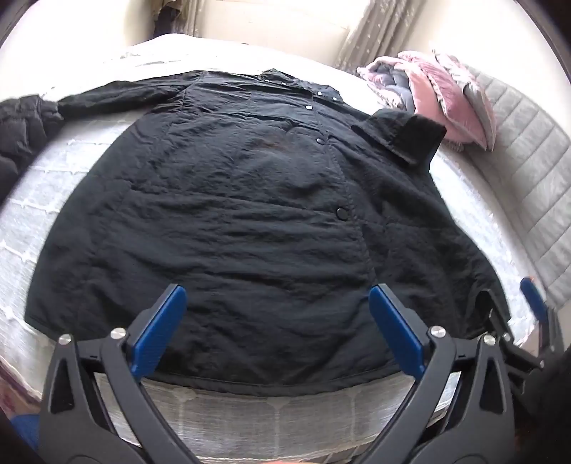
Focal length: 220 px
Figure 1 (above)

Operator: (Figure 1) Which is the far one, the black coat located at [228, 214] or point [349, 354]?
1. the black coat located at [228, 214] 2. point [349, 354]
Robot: 1.
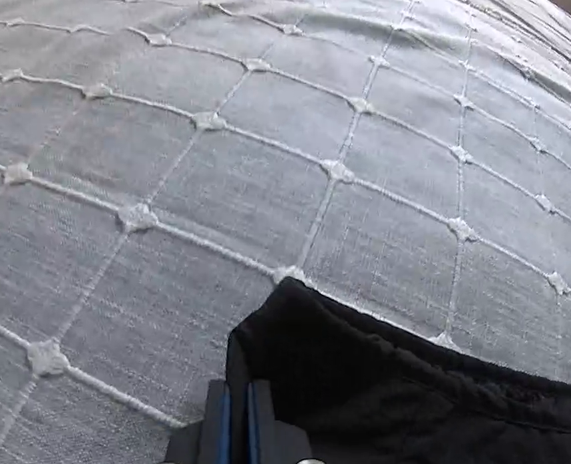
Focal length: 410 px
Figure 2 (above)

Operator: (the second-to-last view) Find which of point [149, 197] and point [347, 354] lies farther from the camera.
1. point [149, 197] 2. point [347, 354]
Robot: 1.
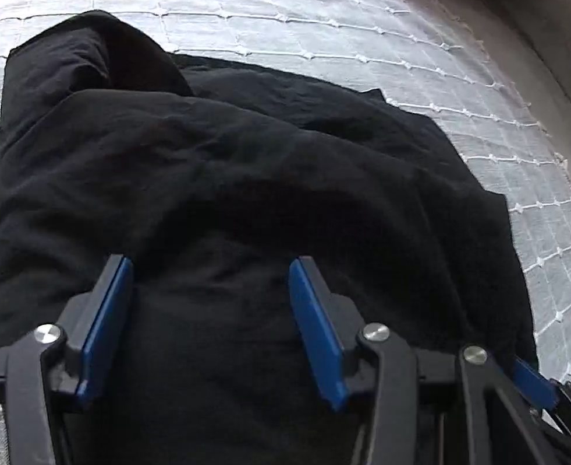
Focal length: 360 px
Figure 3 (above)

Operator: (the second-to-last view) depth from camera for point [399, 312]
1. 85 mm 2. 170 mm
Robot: 2.
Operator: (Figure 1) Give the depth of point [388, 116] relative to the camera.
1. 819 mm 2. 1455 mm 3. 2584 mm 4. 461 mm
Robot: 4.
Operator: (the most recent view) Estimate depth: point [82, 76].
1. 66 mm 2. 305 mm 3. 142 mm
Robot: 3.
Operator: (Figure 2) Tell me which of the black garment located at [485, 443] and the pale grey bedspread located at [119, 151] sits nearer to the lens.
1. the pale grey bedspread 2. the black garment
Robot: 2.
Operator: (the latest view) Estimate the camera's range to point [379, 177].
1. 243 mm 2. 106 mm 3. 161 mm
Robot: 3.
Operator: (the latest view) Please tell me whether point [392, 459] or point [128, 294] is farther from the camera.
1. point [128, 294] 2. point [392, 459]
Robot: 1.
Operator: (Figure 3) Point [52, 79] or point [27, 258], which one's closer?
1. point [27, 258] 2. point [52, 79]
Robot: 1.
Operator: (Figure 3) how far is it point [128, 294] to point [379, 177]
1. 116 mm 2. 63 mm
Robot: 1.
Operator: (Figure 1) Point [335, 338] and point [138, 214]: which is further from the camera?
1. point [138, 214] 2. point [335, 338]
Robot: 1.
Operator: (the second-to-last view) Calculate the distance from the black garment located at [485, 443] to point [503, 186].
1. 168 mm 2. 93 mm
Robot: 1.
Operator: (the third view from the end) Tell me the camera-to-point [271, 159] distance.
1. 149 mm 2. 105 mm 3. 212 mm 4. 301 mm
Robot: 4.
